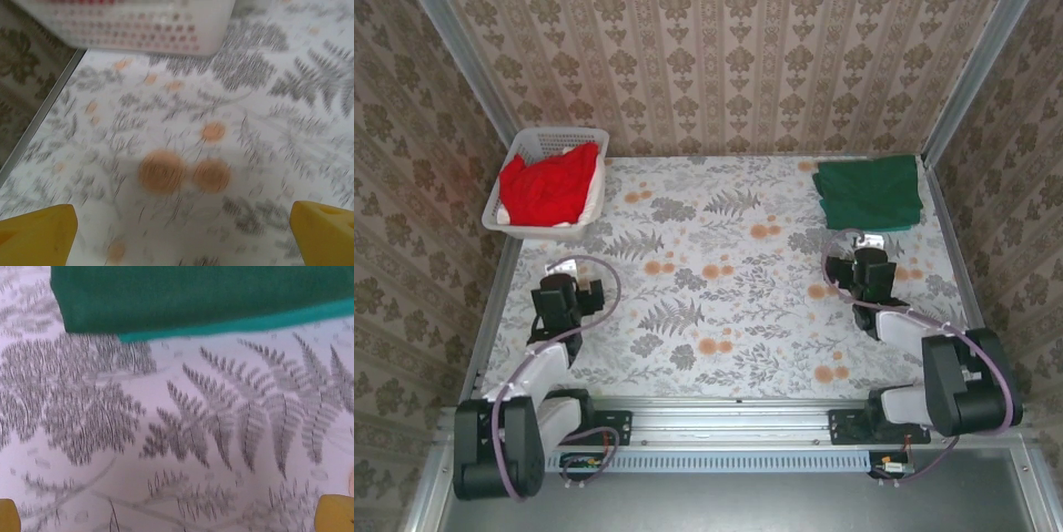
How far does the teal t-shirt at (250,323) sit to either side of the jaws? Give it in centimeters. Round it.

right: 6

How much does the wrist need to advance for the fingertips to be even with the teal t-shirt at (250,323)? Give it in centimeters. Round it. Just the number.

15

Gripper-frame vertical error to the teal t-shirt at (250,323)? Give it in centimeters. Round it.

up: 3

